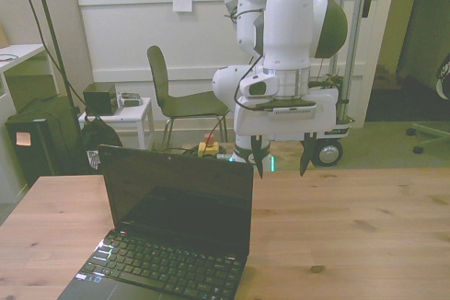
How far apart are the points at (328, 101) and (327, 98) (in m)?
0.008
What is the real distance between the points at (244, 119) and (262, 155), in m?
0.09
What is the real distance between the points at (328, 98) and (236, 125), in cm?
17.8
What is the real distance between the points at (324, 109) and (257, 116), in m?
0.13
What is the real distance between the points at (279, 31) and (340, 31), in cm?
15.2
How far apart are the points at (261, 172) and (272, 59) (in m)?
0.23
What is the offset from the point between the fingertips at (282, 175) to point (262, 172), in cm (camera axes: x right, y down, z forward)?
-4.4, -0.5, -1.5
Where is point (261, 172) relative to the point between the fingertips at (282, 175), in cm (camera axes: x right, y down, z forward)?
-4.6, -0.5, -1.5
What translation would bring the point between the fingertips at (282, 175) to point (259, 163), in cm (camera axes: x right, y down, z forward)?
-5.1, -2.3, -2.4
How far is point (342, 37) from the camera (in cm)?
68.5
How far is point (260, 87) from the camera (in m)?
0.65
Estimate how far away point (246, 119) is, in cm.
69.4
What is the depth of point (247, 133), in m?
0.71
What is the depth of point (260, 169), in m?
0.75
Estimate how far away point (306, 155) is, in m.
0.73
